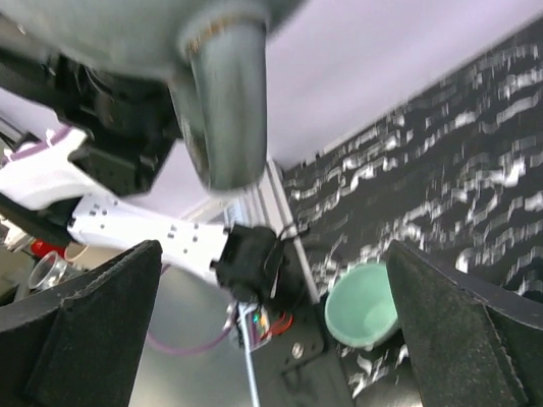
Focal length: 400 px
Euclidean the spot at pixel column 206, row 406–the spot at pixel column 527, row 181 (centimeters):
51
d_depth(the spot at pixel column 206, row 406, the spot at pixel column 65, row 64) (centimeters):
30
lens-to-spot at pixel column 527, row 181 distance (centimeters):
48
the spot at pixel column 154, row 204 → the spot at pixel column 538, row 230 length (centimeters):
65
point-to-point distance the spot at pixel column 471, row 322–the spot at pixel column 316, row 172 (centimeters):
62
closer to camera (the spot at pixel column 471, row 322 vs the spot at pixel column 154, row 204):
spot at pixel column 471, row 322
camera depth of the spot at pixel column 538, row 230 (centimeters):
44
